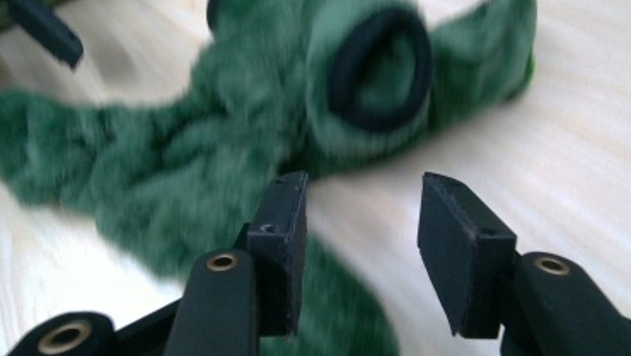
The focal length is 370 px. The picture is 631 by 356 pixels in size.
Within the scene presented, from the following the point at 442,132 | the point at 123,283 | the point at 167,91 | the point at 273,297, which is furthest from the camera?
the point at 167,91

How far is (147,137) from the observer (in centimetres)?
17.6

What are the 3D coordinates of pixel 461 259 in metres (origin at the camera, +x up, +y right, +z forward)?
(-0.017, 0.030, 0.076)

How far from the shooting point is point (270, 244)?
7.1 cm

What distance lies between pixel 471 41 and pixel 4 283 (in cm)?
25.0

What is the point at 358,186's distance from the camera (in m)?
0.19

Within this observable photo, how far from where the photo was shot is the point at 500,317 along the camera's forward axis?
72 mm

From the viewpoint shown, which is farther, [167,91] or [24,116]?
[167,91]

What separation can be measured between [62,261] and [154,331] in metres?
0.16

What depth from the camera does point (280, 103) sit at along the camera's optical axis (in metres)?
0.17

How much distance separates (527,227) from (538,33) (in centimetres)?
13.9

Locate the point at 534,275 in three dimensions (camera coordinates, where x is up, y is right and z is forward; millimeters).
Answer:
(-17, 38, 63)

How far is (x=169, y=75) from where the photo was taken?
9.86 inches

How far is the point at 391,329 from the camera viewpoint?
0.491 ft

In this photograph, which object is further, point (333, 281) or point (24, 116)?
point (24, 116)

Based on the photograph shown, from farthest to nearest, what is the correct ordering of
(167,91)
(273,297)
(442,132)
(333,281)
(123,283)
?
(167,91), (442,132), (123,283), (333,281), (273,297)

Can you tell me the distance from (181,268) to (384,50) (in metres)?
0.12

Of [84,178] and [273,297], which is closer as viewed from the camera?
[273,297]

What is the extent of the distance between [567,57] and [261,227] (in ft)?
0.77

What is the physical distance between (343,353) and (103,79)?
0.779 feet

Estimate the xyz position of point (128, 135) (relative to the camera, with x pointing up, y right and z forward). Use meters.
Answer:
(0.020, -0.087, 0.176)

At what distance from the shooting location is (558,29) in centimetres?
23.0

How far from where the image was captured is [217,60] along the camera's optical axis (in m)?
0.17
